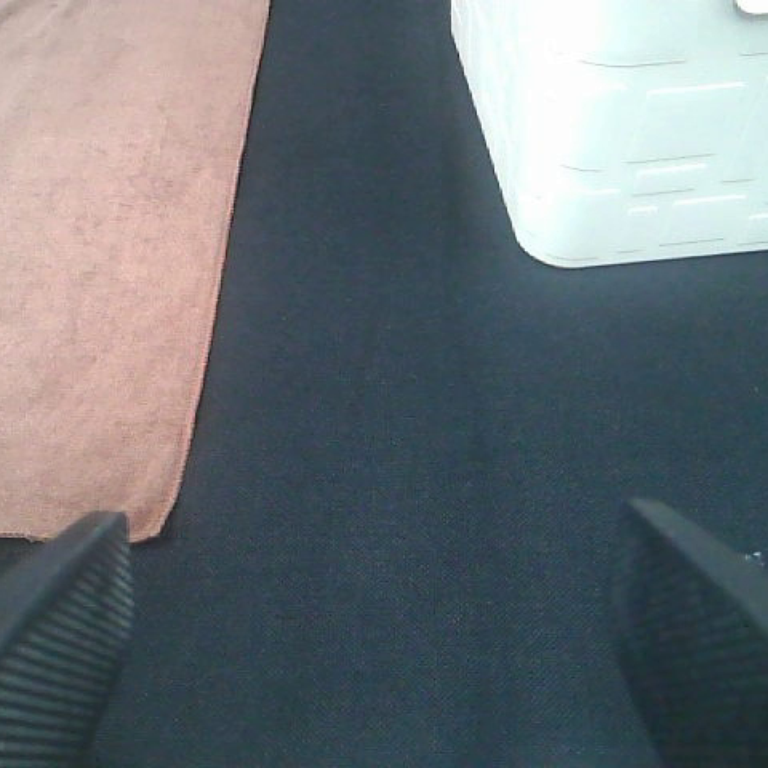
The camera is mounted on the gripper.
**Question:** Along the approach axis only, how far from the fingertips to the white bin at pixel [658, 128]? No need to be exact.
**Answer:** Around 0.25 meters.

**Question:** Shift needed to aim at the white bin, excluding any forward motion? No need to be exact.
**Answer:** Right: 0.13 meters, up: 0.04 meters.

